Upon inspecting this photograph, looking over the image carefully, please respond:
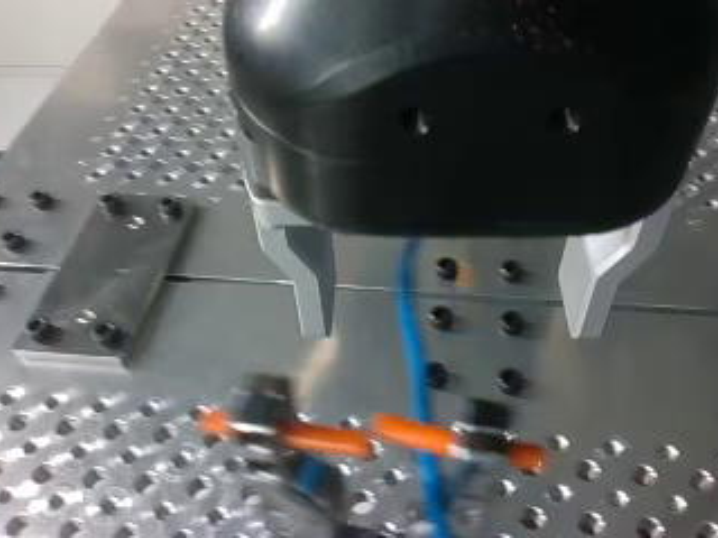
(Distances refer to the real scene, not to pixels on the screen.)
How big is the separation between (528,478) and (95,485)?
15.9cm

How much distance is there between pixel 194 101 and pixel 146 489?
0.827ft

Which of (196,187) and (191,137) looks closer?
(196,187)

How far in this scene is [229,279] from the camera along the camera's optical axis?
32.2 cm

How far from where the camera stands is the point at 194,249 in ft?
1.103

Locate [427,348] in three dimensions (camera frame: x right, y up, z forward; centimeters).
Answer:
(2.9, -3.4, 28.6)

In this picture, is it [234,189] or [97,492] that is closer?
[97,492]

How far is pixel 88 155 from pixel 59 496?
8.07 inches

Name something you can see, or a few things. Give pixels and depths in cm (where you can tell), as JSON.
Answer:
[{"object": "blurred clip", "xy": [330, 438], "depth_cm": 8.1}, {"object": "bolted grey plate", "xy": [108, 279], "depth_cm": 32.0}, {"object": "blue cable", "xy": [409, 326]}]

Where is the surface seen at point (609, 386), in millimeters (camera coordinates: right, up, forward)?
(100, -47, 266)

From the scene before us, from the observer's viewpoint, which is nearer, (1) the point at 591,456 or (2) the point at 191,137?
(1) the point at 591,456

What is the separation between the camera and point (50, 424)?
0.905 ft

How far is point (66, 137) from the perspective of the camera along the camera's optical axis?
40.6 centimetres

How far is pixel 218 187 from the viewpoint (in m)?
0.366

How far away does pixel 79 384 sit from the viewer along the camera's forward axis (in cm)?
28.8

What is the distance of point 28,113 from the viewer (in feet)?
5.383

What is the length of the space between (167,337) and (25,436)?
6.5 cm

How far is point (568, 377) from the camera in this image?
0.271 m
